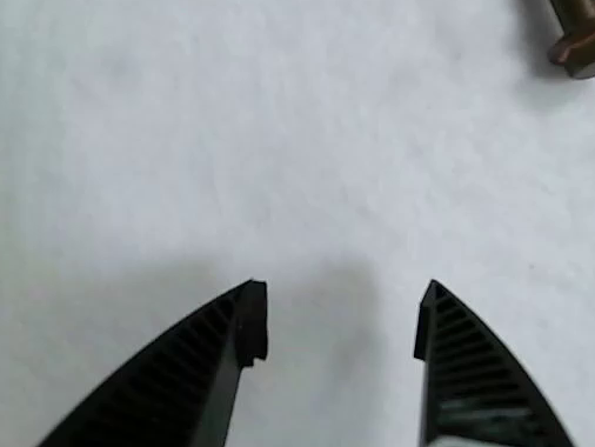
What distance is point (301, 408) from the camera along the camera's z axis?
137 millimetres

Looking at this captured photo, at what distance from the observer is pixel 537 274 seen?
13.9 centimetres

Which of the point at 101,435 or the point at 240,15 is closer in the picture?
the point at 101,435

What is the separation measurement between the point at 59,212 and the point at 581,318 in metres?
0.143

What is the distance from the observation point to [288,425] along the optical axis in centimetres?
13.7

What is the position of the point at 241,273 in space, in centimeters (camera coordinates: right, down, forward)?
(-1.5, 1.4, 14.4)

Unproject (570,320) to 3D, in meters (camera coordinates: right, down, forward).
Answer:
(0.070, 0.025, 0.137)

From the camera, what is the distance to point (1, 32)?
0.158m

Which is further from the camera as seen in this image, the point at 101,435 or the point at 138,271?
the point at 138,271

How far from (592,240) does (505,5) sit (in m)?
0.069

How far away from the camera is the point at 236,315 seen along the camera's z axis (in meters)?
0.112

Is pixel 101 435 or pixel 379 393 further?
pixel 379 393

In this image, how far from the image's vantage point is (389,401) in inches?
5.36

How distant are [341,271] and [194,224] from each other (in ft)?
0.139

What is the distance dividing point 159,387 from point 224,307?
0.099 ft

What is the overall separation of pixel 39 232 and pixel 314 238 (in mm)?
77

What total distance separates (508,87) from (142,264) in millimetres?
112

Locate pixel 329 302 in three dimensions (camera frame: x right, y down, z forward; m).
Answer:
(0.009, 0.021, 0.141)

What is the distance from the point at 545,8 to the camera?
150 millimetres

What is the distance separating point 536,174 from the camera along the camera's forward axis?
14.3 cm

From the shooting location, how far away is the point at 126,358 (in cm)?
14.3
